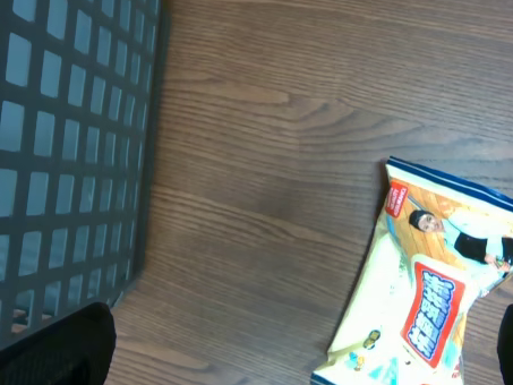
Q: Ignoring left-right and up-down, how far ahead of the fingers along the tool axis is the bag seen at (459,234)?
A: 17.3cm.
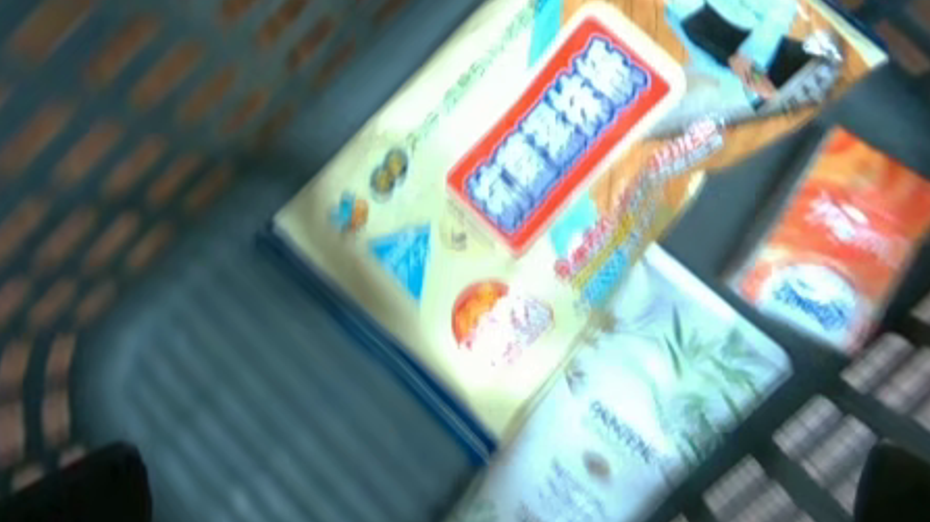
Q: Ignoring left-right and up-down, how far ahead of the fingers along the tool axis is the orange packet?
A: 16.5cm.
